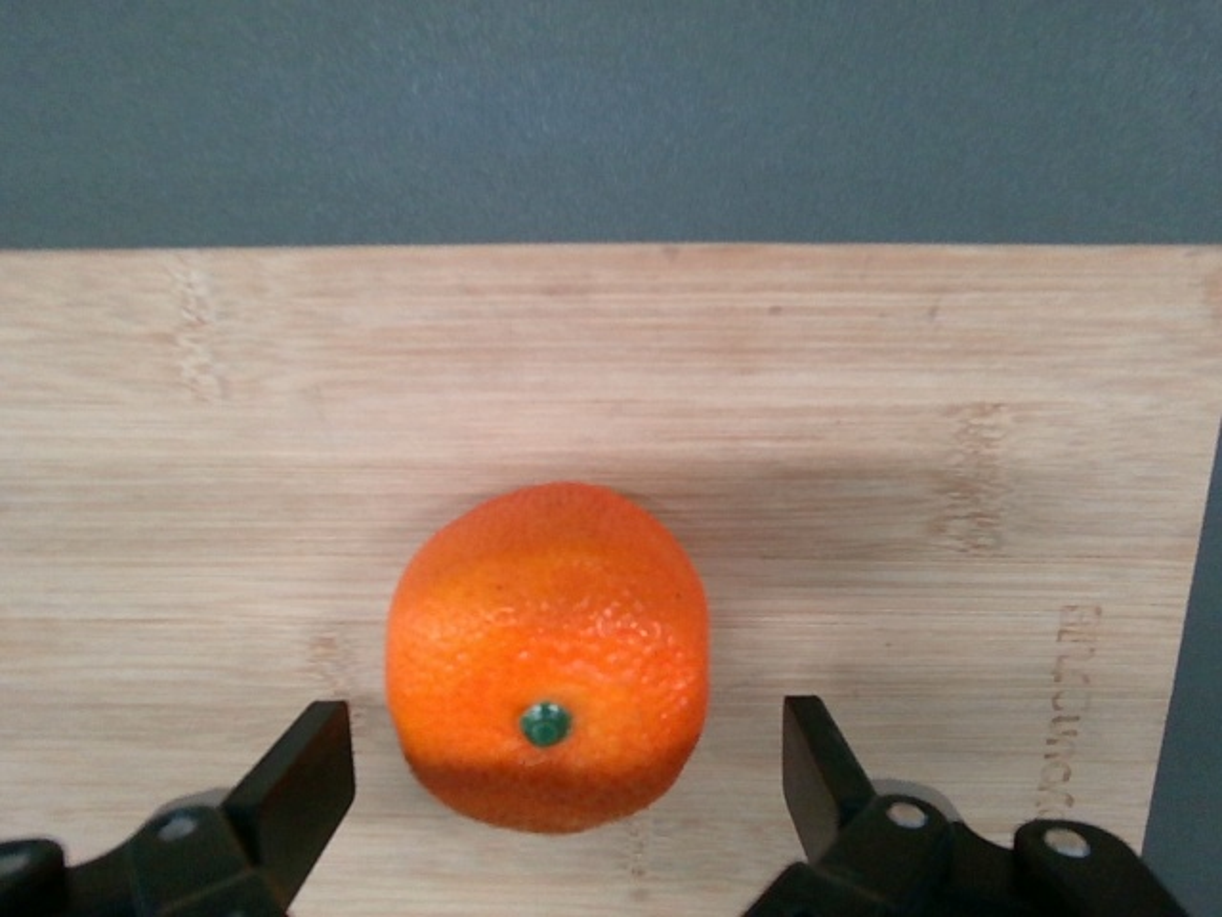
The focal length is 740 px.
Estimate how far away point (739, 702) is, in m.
0.188
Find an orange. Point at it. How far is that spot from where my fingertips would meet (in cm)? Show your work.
Where the fingertips would meet: at (570, 746), depth ≈ 16.4 cm
Orange: at (548, 629), depth ≈ 13.0 cm
Forward = object depth - fingertip depth = 13.0 - 16.4 = -3.4 cm
Right of the fingertips ≈ -0.2 cm
Down from the fingertips ≈ -3.4 cm
Distance = sqrt(forward^2 + right^2 + down^2) = sqrt((-3.4)^2 + (-0.2)^2 + (-3.4)^2) = 4.8 cm
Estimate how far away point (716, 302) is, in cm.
16.8
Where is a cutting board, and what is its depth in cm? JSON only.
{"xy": [923, 463], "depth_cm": 17.3}
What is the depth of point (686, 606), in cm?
14.3
